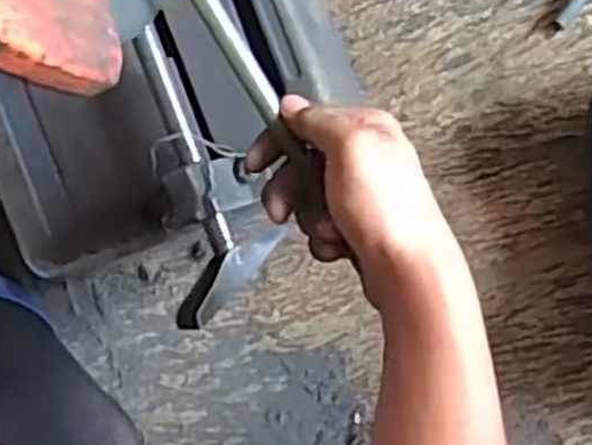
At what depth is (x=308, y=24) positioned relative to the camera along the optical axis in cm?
56.0

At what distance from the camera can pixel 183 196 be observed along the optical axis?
519 mm

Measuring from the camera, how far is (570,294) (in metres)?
0.59

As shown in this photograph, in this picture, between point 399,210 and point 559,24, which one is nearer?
point 399,210

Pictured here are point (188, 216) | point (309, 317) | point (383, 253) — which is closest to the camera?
point (383, 253)

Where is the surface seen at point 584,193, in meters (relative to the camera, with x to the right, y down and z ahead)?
(0.203, -0.020, 0.572)

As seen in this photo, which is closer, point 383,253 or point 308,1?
point 383,253

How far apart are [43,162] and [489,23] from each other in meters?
0.33

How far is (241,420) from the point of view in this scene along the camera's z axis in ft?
2.21

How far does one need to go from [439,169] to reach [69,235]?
0.875ft

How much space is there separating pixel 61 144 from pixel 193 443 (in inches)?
10.04

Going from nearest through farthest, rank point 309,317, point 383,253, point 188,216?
1. point 383,253
2. point 188,216
3. point 309,317

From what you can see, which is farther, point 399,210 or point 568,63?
point 568,63

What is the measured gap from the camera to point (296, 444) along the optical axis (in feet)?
2.17

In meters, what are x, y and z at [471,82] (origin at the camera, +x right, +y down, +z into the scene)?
(0.126, -0.100, 0.585)

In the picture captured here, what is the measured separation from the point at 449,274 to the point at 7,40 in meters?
0.20

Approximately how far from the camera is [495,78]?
0.58 metres

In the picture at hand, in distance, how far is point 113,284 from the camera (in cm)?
68.7

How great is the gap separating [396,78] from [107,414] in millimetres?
333

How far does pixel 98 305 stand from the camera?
0.69 meters

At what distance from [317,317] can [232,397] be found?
0.314 ft

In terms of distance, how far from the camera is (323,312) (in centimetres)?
63.9

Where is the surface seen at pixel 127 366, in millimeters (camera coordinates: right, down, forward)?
(-131, 113, 693)
